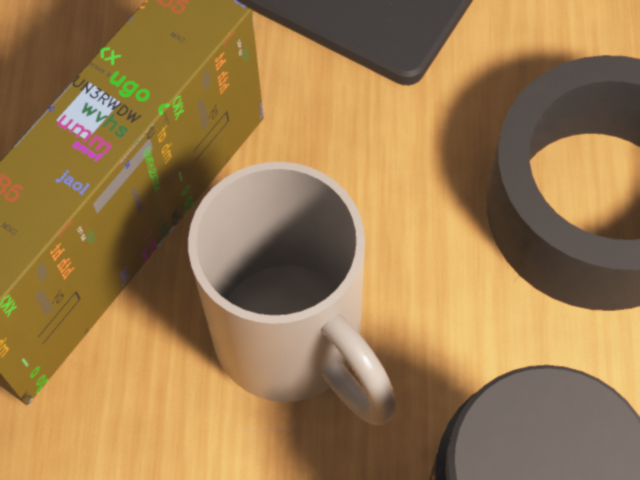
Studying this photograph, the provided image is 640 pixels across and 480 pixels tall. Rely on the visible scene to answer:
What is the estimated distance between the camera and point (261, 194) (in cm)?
48.9

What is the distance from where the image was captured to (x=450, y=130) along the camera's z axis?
0.589 meters

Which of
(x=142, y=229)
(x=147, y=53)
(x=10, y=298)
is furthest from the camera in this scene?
(x=142, y=229)

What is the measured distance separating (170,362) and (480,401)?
177 millimetres

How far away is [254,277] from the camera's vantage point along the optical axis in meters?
0.556

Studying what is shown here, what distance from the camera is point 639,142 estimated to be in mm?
581

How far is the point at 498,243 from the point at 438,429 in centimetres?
9.0

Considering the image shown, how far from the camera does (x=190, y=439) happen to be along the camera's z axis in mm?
531

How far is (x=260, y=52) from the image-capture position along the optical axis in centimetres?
60.8

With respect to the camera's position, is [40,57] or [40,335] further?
[40,57]

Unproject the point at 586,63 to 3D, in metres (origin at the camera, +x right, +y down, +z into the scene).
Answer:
(0.117, -0.078, 0.547)

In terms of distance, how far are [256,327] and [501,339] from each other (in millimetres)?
140

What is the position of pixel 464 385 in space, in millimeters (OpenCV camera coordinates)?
(63, 63, 539)

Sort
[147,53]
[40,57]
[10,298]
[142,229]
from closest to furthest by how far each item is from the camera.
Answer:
[10,298] → [147,53] → [142,229] → [40,57]

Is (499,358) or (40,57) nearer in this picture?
(499,358)

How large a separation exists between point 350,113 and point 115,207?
0.466ft

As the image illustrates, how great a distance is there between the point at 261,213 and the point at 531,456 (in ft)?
0.519

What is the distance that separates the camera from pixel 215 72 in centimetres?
51.3

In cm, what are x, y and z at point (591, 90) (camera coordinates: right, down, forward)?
(12.0, -6.6, 55.0)

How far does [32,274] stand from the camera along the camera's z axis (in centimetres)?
47.0

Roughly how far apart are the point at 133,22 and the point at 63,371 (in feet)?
0.508

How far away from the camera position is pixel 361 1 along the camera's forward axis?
60.5 cm

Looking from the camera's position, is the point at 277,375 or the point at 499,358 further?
the point at 499,358
